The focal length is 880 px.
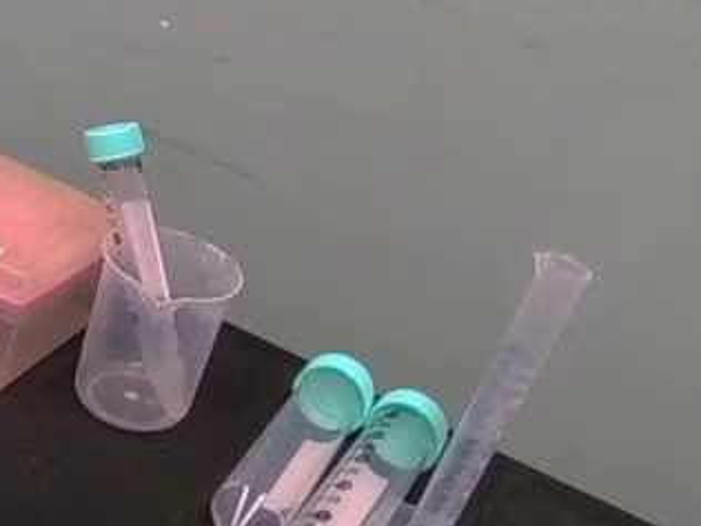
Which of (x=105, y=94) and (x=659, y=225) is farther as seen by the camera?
(x=105, y=94)

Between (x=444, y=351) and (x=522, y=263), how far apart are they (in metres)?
0.098

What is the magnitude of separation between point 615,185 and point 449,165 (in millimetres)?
117

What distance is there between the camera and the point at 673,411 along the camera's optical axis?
2.204ft

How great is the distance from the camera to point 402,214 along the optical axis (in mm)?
680

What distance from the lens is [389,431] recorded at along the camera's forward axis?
34.2 cm

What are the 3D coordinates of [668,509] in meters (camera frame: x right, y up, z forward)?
(0.244, -0.191, 0.697)

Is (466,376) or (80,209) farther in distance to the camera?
(466,376)

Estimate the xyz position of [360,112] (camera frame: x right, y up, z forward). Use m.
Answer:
(0.006, 0.114, 0.662)

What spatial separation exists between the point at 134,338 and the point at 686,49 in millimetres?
434

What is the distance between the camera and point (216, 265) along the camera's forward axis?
36.3 centimetres

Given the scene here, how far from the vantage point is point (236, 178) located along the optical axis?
709 millimetres

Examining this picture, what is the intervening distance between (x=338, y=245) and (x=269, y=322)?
0.097 metres

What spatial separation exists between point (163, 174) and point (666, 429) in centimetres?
44.4

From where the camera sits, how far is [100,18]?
0.694 m

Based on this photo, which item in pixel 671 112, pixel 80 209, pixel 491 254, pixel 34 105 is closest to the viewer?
pixel 80 209

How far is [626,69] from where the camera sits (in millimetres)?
605

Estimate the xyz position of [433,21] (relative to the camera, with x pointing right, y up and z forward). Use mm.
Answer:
(58, 172, 627)

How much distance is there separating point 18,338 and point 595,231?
44.2 cm

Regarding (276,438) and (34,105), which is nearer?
(276,438)

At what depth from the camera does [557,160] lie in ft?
2.087

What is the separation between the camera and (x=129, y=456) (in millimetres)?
334

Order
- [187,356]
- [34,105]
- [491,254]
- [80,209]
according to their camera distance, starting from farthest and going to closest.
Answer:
[34,105], [491,254], [80,209], [187,356]
